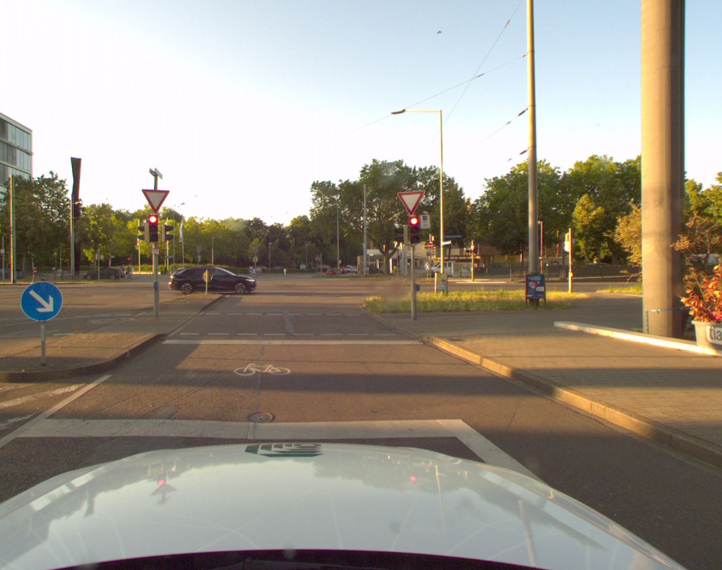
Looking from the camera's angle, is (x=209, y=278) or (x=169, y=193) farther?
(x=209, y=278)

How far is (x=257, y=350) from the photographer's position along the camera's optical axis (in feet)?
28.8

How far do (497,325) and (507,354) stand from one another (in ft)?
14.8

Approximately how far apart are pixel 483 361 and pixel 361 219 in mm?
65223

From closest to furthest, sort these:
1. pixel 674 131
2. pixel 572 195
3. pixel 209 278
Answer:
pixel 674 131 < pixel 209 278 < pixel 572 195

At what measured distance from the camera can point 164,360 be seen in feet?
24.9

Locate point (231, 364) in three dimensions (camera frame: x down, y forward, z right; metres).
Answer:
(1.32, 7.52, -2.19)

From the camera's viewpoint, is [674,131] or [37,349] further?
[674,131]

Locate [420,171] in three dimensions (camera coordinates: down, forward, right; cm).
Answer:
(-1690, 7185, 815)

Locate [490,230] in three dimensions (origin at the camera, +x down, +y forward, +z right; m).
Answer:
(-8.68, 78.85, 19.67)

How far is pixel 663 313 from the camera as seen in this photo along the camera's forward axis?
34.5 feet

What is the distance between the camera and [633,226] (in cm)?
1128

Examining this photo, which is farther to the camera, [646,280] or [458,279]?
[458,279]

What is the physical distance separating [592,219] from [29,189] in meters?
73.9

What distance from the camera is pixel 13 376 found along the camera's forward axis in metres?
5.84

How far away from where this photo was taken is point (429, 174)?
69.7 meters

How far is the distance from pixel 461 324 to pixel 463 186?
2041 inches

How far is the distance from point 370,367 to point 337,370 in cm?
55

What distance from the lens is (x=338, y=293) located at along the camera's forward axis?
1060 inches

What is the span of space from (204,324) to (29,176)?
70359 mm

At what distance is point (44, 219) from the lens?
203 feet

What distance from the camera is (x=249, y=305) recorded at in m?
18.8

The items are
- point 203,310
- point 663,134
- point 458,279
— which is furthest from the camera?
point 458,279
